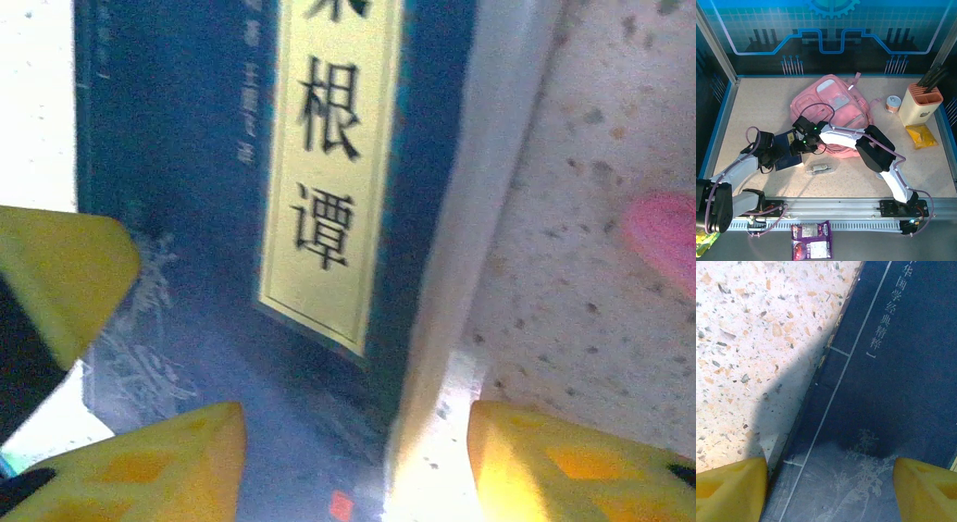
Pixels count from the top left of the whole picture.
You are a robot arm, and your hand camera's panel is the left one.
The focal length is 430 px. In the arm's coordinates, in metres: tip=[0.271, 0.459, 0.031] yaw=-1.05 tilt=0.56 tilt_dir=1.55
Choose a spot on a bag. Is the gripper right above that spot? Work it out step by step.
Bag: pixel (664, 234)
Spot straight below the gripper: (380, 397)
Gap right in the picture ≈ 0.053 m
Gap up in the picture ≈ 0.044 m
Picture right, in the arm's axes = (cos(yaw), sin(yaw)) = (cos(-1.05), sin(-1.05)) = (0.498, -0.867)
Picture up, in the arm's axes = (-sin(yaw), cos(yaw)) = (0.867, 0.498)
Move = gap right × picture right + gap up × picture up = 0.053 × (0.498, -0.867) + 0.044 × (0.867, 0.498) = (0.065, -0.024) m
New position = tip + move = (0.271, 0.459) + (0.065, -0.024) = (0.336, 0.435) m
Length of the move = √(0.065² + (-0.024)²) = 0.069 m
Lined up (within 0.02 m)? 0.069 ≥ 0.02, so no
